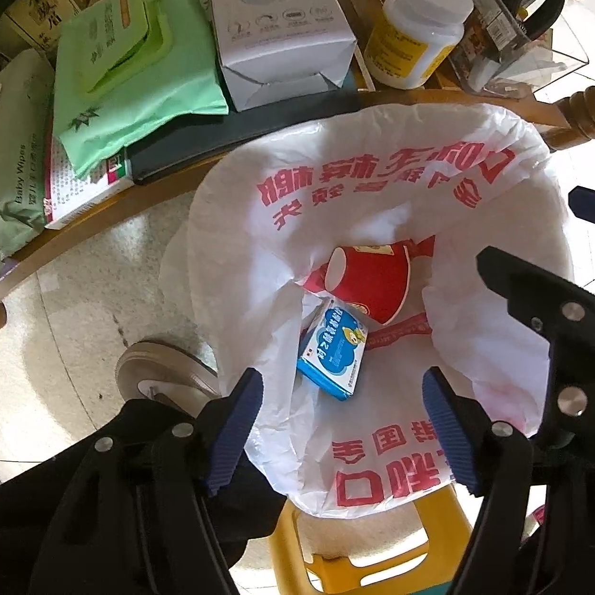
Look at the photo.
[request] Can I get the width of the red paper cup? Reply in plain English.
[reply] Measured across, the red paper cup comes to 94 millimeters.
